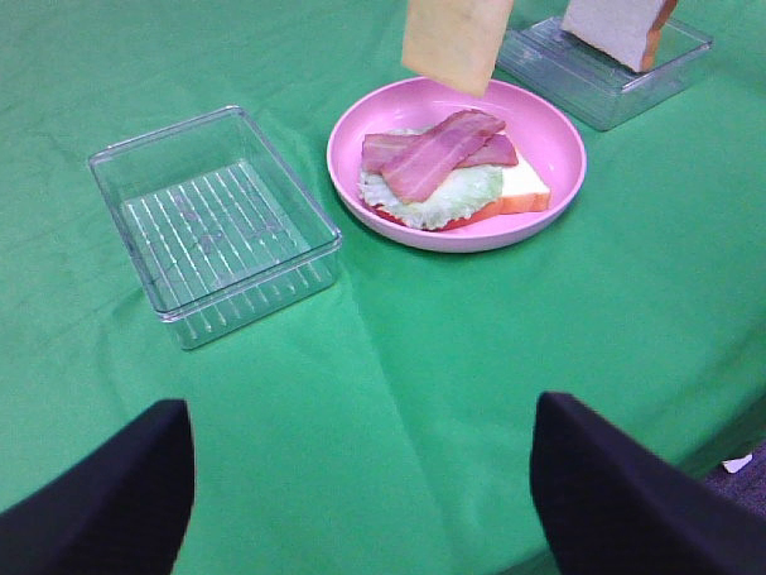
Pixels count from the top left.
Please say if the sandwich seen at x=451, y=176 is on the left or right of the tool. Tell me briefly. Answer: Horizontally, the sandwich seen at x=451, y=176 is offset from the gripper to the right.
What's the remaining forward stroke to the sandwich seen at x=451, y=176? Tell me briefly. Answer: The gripper's remaining advance to be level with the sandwich seen at x=451, y=176 is 0.390 m.
